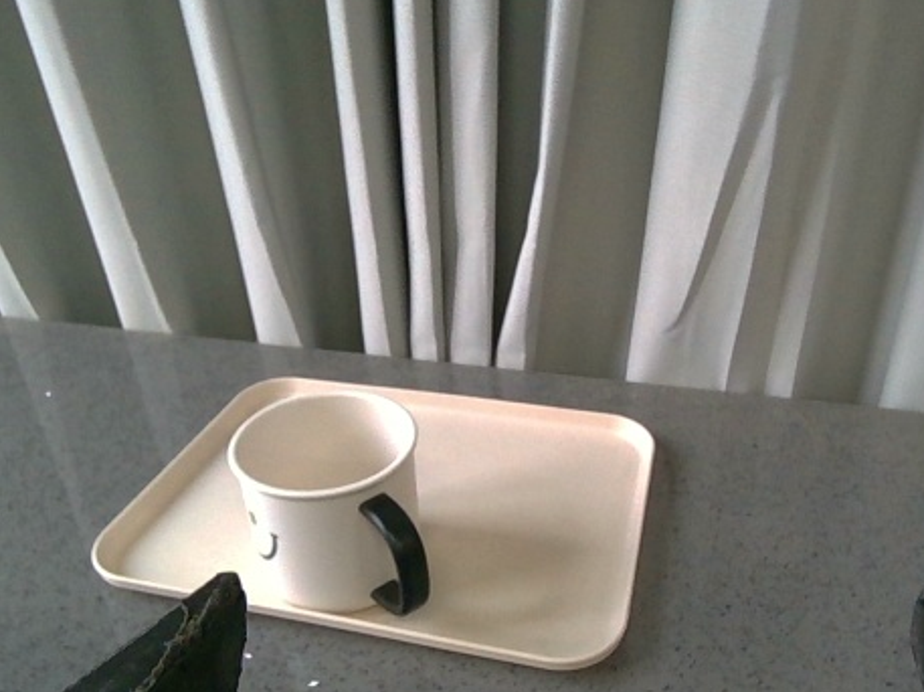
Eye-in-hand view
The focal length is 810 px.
Q1. What's the end-to-end length of the mug? Answer in a sentence.
A1. Tip to tip, the mug measures about 119 mm.

Q2. i wonder if the mug is wider than 100 mm
Return a boolean.
A2. false

Q3. Give the depth of the plate relative to the camera. Answer in a sentence.
A3. The distance between the lens and the plate is 508 mm.

Q4. The mug — depth? Answer in a sentence.
A4. The range from the camera to the mug is 378 mm.

